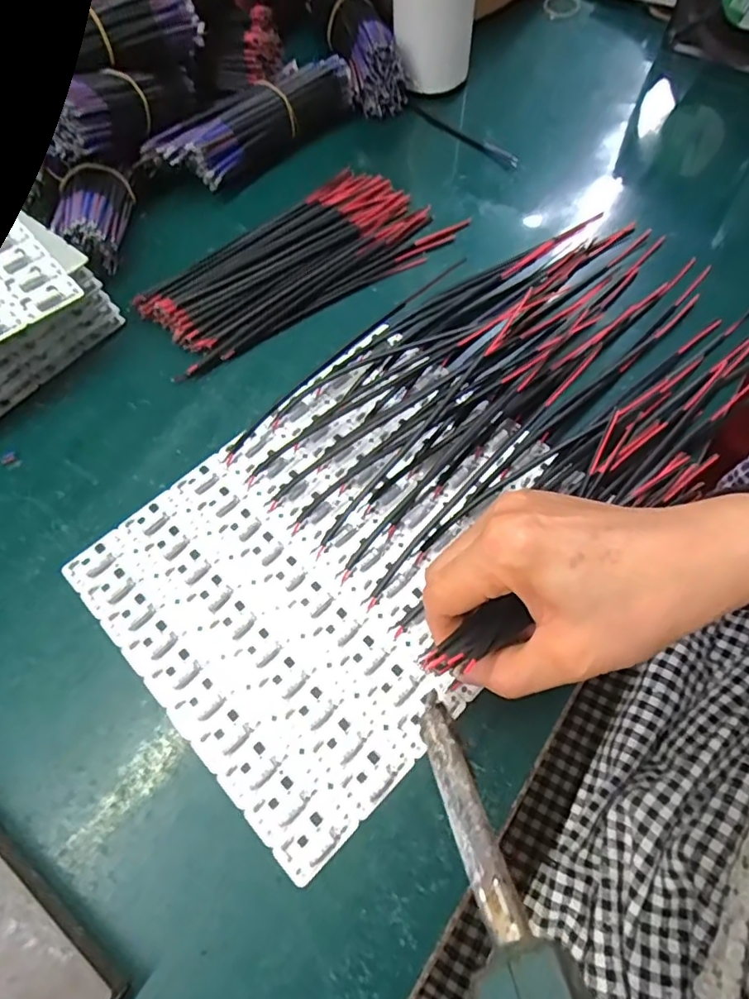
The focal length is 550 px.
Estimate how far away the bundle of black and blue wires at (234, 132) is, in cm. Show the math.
Edge pixels: (150, 174), (349, 67)
True size ≈ 17.7 cm
Apparent size = √((349 − 150)² + (174 − 67)²) = 226 px
Depth = focal length × true size / apparent size = 550 × 17.7 / 226 = 43.1 cm
